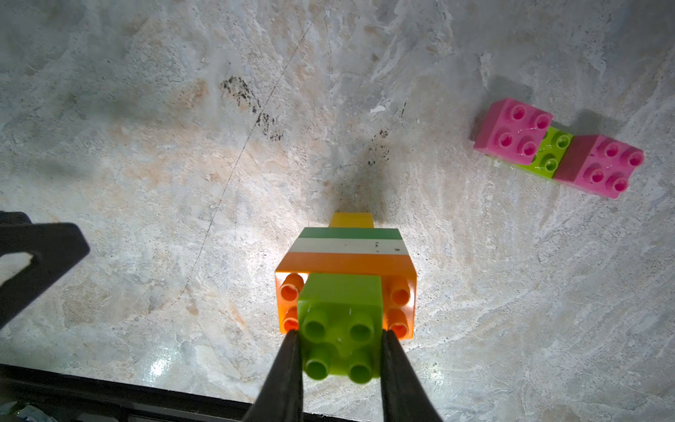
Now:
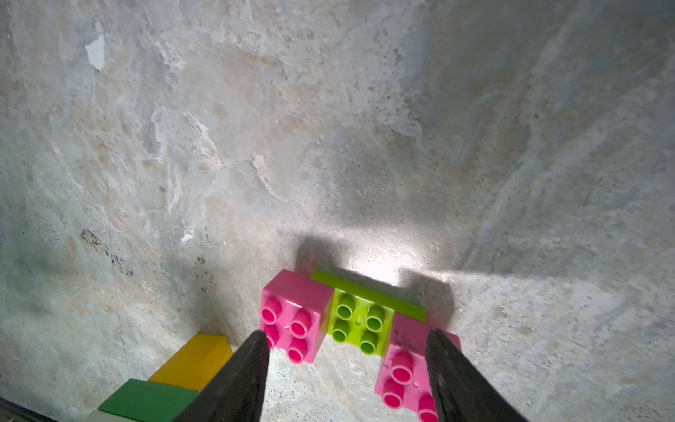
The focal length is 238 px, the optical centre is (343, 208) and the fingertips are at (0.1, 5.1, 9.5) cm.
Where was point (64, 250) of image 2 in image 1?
[179, 97]
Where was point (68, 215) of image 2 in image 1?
[216, 55]
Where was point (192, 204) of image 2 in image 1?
[402, 78]
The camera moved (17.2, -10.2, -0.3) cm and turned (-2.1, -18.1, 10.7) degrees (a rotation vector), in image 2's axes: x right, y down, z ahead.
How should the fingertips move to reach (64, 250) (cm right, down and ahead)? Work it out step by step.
Match in image 1: (179, 97)
Lens distortion: small
Corrected for the turn = (179, 97) rotated by (2.1, 18.1, -10.7) degrees = (256, 126)
Parallax in x = 256 − 64 = 192 px
Pixels from centre = 256 − 343 = -87 px
Depth = (focal length × move right − pixels from centre × move ahead) / parallax = (238 × 17.2 − (-87) × (-0.3)) / 192 = (4093.6 − 26.1) / 192 = 4067.5 / 192 = 21.2 cm
Right of the camera = (x − centre x) × depth / focal length = (64 − 343) × 21.2 / 238 = -24.9 cm
Down from the camera = (y − centre y) × depth / focal length = (250 − 208) × 21.2 / 238 = 3.7 cm
Offset = (right, down, depth) − fingertips = (-24.9, 3.7, 21.2) − (0.1, 5.1, 9.5) = (-25.0, -1.4, 11.7) cm
Would closing now pinch that exact spot? no
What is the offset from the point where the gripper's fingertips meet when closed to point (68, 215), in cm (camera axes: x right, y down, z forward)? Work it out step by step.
Match in image 1: (216, 55)
Lens distortion: small
Corrected for the turn = (216, 55) rotated by (2.1, 18.1, -10.7) degrees = (276, 79)
Parallax in x = 276 − 68 = 208 px
Pixels from centre = 276 − 343 = -67 px
Depth = (focal length × move right − pixels from centre × move ahead) / parallax = (238 × 17.2 − (-67) × (-0.3)) / 208 = (4093.6 − 20.1) / 208 = 4073.5 / 208 = 19.6 cm
Right of the camera ≈ -22.8 cm
Down from the camera ≈ 0.5 cm
Offset = (right, down, depth) − fingertips = (-22.8, 0.5, 19.6) − (0.1, 5.1, 9.5) = (-22.9, -4.6, 10.1) cm
Would closing now pinch that exact spot? no
